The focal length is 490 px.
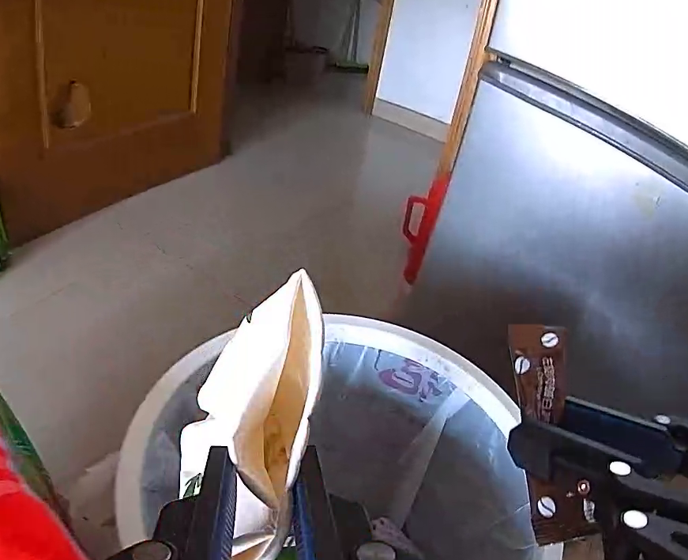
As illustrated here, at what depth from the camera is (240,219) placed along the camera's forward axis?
1.331m

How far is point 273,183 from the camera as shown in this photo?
155.6cm

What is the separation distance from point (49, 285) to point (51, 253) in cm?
12.4

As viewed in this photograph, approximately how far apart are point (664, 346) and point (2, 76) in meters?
1.266

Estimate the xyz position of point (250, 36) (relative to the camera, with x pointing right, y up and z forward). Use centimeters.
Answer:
(-46.9, 137.9, 245.8)

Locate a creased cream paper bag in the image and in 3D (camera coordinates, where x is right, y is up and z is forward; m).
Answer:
(272, 406), at (-0.018, -0.031, 0.117)

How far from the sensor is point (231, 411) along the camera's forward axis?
115 mm

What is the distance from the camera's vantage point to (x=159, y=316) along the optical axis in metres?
0.961

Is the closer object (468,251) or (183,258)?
(468,251)

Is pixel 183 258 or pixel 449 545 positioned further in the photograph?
pixel 183 258

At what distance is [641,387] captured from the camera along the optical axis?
1.770 ft

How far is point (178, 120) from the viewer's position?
1.321m

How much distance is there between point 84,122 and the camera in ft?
3.431

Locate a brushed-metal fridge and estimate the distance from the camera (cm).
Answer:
(628,136), 46.0 cm

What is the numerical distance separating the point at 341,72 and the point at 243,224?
90.89 inches

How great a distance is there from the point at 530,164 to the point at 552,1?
0.198 meters

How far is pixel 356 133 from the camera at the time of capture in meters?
2.155

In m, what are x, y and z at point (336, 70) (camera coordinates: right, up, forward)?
(-0.013, 1.496, 3.245)

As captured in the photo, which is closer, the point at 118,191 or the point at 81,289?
the point at 81,289
